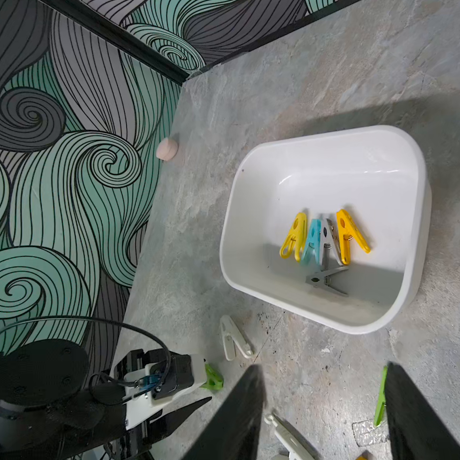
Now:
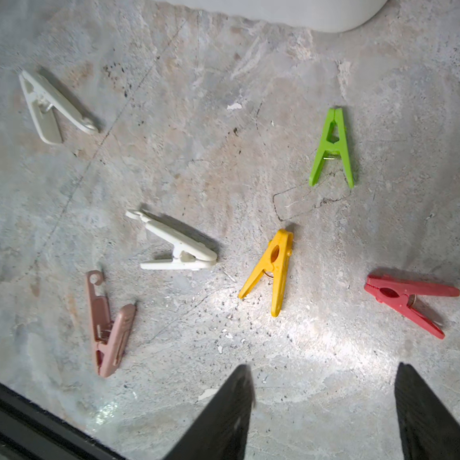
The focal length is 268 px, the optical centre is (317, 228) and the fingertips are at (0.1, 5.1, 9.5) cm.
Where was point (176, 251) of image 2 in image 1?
[291, 457]
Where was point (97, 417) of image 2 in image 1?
out of view
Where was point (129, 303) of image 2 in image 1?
out of view
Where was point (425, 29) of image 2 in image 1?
[447, 312]
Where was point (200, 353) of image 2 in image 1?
out of view
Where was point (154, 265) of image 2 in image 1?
out of view
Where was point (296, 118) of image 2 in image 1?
[364, 366]
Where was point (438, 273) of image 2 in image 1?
out of view
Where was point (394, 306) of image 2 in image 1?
out of view
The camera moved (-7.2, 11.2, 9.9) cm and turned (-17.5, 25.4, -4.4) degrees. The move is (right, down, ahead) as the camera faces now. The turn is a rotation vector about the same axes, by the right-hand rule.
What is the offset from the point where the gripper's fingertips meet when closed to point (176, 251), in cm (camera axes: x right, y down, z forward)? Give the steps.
In image 1: (291, 457)
Lens distortion: small, but non-square pixels can throw off triangulation
Estimated depth ~ 19.3 cm
Right of the camera ~ -10.3 cm
Down from the camera ~ 1.6 cm
From the fingertips = (right, down, depth) - fingertips = (-10.3, 1.6, 19.3) - (0.1, 5.1, 9.5) = (-10.4, -3.5, 9.8) cm
Between the fingers? no
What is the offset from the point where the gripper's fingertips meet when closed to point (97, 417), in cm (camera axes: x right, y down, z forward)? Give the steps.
In image 1: out of view, so can't triangulate
Estimated depth ~ 22.6 cm
Right of the camera ~ -18.7 cm
Down from the camera ~ 14.9 cm
From the fingertips = (right, down, depth) - fingertips = (-18.7, 14.9, 22.6) - (0.1, 5.1, 9.5) = (-18.8, 9.8, 13.1) cm
Between the fingers? no
